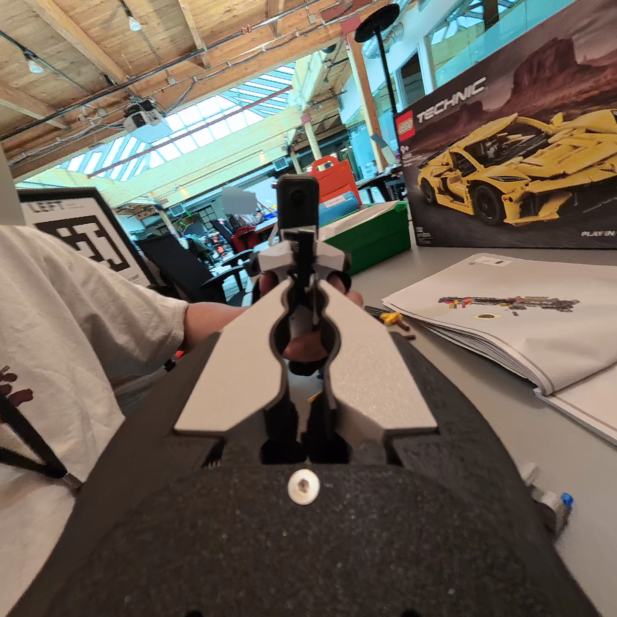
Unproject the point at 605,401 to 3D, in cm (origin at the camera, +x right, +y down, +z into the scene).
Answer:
(20.3, 6.4, 17.7)

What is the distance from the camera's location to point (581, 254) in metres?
0.336

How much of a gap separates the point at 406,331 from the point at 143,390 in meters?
2.258

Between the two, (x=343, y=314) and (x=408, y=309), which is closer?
(x=343, y=314)

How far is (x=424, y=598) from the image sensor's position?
3.8cm

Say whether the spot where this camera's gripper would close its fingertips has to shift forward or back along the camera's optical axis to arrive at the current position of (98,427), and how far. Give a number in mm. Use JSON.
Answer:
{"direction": "forward", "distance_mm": 126}

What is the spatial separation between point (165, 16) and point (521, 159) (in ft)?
16.272

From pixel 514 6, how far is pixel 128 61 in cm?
523.2

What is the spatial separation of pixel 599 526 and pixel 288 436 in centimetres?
21.1

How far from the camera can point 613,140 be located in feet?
0.914

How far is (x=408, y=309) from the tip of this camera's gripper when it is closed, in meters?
0.265

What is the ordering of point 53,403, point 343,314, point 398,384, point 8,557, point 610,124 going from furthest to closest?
point 610,124 > point 53,403 > point 8,557 > point 343,314 > point 398,384

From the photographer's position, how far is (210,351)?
0.086 m

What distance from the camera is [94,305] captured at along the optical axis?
0.347 metres

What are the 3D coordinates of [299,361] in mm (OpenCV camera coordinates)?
(-9, 51, 251)

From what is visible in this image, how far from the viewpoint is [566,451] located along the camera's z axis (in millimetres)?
165

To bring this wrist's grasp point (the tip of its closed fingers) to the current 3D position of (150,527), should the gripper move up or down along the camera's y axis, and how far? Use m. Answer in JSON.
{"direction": "down", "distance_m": 0.053}

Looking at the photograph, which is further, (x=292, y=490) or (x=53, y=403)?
(x=53, y=403)

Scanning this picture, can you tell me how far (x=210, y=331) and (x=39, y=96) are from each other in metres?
5.533

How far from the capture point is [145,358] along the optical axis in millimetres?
402

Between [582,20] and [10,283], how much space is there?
63.7 cm

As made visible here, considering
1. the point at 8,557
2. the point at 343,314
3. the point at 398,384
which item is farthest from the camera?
the point at 8,557

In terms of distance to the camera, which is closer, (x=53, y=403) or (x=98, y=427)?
(x=53, y=403)

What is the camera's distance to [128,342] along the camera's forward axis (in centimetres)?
38.0

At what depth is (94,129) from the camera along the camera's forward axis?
4.019 meters

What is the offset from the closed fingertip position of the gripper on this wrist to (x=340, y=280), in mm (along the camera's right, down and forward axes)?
(26, -7, 53)

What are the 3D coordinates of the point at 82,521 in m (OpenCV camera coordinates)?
(-0.042, 0.040, 0.048)
